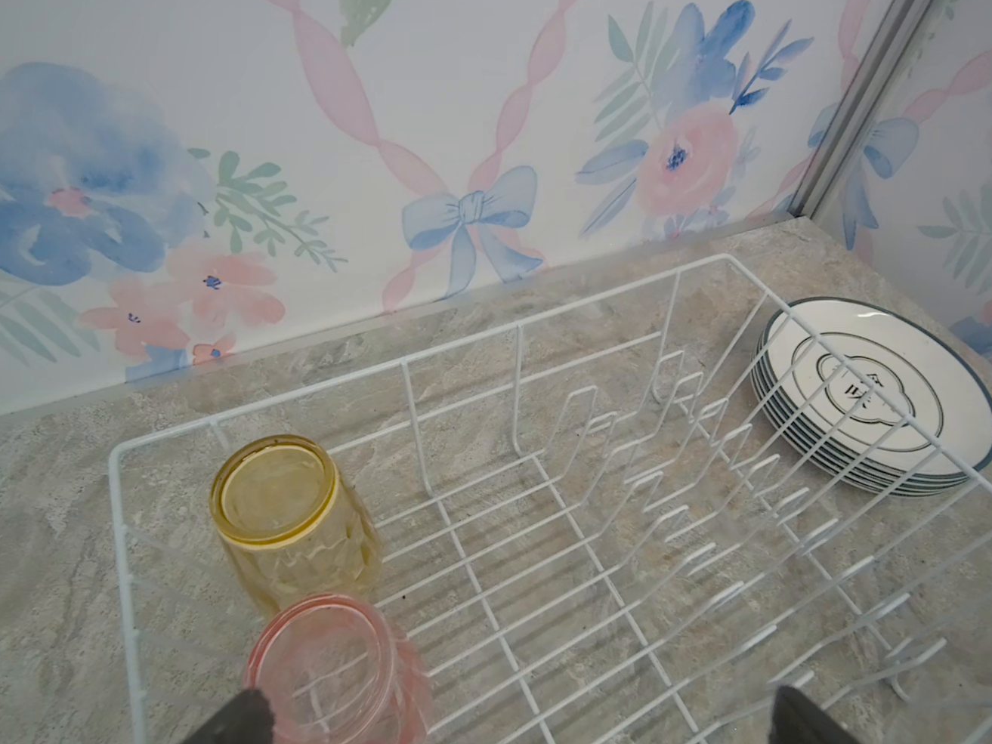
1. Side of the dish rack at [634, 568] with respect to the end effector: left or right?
Right
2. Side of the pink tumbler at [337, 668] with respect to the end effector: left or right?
Left
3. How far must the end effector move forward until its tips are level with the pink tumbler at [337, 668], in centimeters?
9.5cm
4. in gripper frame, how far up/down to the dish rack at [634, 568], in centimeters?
Down: 17.0cm
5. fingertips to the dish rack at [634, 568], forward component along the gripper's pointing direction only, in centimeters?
22.9cm
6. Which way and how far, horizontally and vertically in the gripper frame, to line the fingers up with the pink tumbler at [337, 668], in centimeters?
Left: 7.8cm; down: 10.3cm
